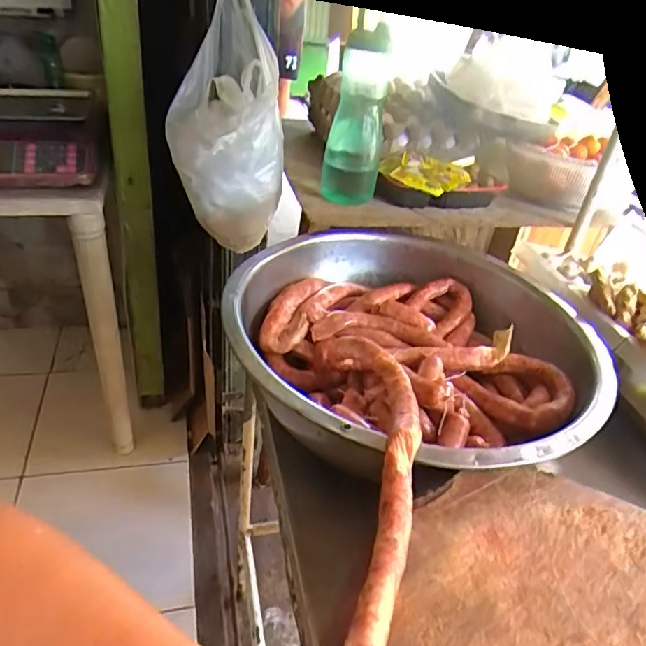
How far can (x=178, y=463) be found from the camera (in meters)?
1.45

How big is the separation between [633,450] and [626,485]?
0.229 ft

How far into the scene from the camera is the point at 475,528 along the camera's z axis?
46.0 centimetres

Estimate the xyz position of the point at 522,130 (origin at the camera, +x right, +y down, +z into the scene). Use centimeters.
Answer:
(34.0, -32.9, 93.2)

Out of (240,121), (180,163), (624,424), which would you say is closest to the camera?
(624,424)

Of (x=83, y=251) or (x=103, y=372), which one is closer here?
(x=83, y=251)

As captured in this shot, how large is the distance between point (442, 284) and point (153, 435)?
971 mm

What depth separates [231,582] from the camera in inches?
45.81

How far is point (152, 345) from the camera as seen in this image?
142.3 cm

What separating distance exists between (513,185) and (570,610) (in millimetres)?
731

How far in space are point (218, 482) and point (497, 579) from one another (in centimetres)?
113.8

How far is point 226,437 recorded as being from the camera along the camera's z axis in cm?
145.1

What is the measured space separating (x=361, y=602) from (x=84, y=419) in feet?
4.22

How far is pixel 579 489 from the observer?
0.52m

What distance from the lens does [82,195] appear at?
1000 mm

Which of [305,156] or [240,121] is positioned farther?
[305,156]

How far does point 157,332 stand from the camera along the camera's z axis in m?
1.42

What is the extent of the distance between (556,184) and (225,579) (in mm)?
1056

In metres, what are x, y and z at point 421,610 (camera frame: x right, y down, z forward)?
(0.071, 0.208, 0.396)

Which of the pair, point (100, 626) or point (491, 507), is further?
point (491, 507)

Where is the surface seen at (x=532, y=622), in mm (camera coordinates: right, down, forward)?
(152, 218, 397)

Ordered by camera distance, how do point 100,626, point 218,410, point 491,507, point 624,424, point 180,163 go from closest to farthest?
point 100,626 < point 491,507 < point 624,424 < point 180,163 < point 218,410

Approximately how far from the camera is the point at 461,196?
2.881 ft
